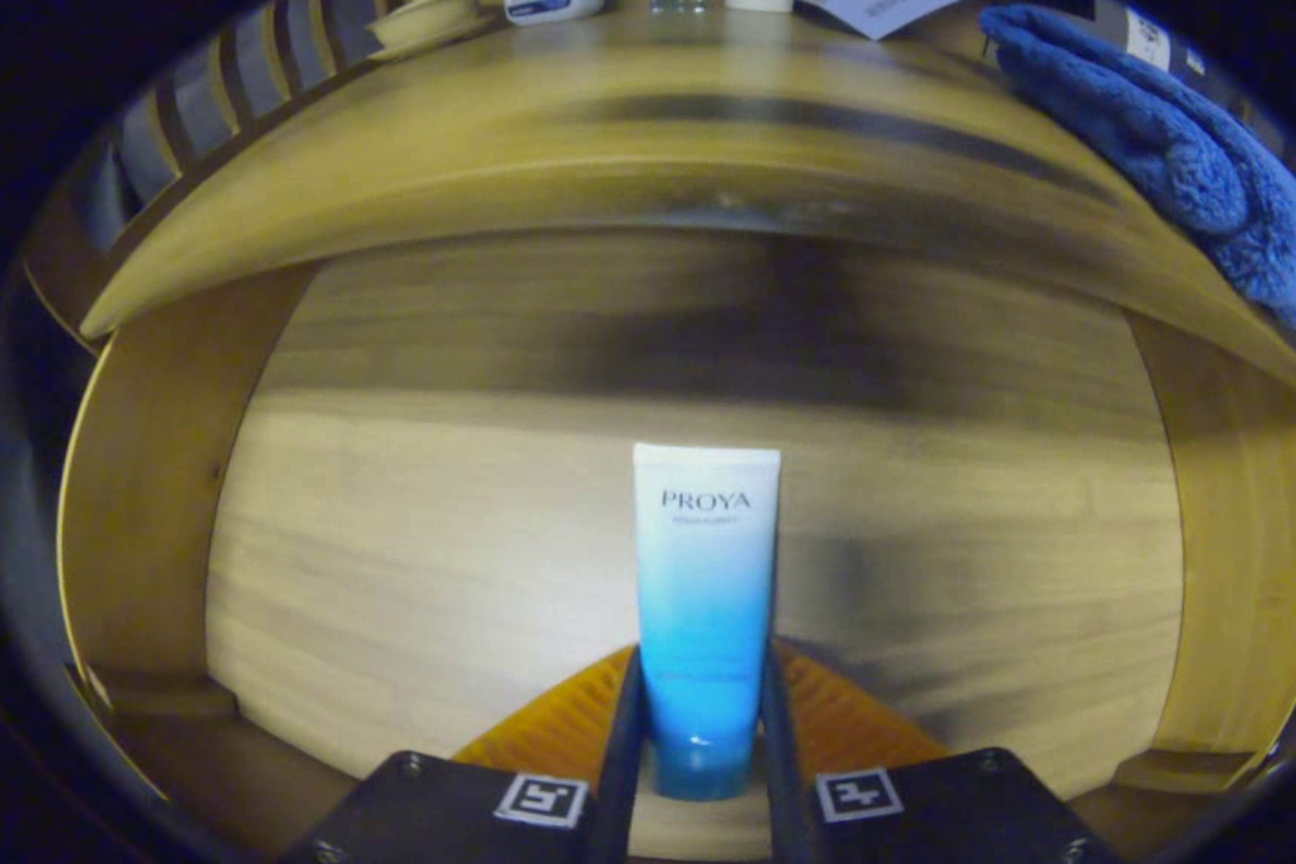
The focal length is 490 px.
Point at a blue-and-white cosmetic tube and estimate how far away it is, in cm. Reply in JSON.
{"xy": [705, 486], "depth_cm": 11.2}
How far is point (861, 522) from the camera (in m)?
0.166
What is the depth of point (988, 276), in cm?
21.7
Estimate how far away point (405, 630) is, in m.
0.143
